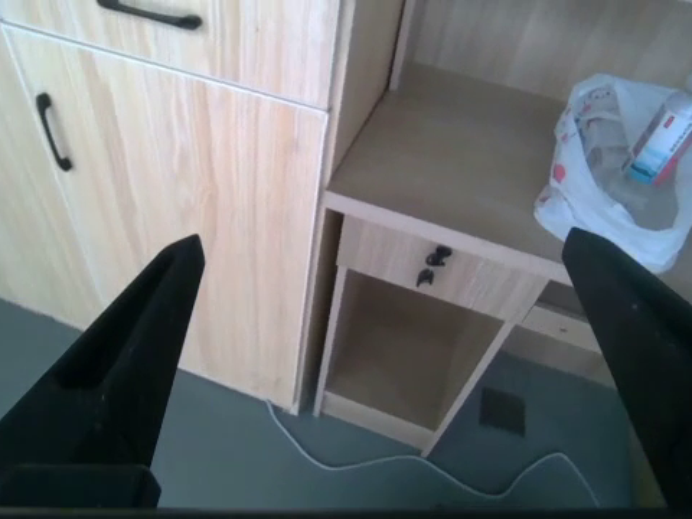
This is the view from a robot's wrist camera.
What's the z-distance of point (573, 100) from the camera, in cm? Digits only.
61.5
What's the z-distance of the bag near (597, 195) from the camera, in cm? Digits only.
54.4
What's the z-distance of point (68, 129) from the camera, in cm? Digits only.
64.5
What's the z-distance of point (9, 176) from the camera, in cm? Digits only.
76.1
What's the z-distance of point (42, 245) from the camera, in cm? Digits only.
86.5
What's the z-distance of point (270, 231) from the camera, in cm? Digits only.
66.3
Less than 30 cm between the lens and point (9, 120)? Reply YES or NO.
NO
